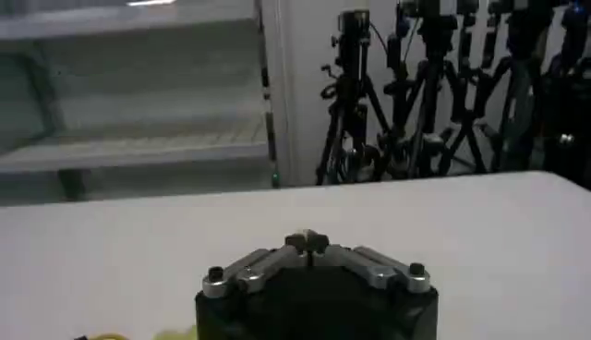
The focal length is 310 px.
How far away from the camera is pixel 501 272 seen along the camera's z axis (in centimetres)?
27.9

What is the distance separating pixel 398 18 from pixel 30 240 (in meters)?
0.96

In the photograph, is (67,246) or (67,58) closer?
(67,246)

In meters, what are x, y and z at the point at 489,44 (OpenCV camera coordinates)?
(0.677, -0.464, 1.074)

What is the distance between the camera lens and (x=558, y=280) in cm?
26.6

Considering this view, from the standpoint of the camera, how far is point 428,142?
1039 mm

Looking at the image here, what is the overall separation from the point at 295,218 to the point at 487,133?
41.40 inches

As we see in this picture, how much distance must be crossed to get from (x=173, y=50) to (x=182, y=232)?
3.244ft

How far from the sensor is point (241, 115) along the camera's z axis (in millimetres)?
1192

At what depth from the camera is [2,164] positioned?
0.92 meters

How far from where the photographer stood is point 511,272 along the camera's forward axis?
27.8 centimetres

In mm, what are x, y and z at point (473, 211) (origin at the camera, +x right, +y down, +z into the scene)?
(216, 44, 377)

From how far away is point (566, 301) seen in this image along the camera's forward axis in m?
0.24

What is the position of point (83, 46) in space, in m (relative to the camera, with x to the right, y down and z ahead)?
(-0.812, -0.485, 1.139)

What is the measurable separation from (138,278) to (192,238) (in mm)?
73

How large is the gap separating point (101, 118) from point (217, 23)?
618 millimetres

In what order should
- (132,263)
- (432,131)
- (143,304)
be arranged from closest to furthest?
(143,304) < (132,263) < (432,131)

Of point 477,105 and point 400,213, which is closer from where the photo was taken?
point 400,213

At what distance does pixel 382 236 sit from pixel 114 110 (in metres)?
1.26

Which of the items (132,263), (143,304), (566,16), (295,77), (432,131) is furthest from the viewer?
(295,77)

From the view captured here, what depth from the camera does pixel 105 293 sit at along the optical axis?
11.57 inches

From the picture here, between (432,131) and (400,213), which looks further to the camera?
(432,131)

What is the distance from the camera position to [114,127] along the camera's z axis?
46.78 inches
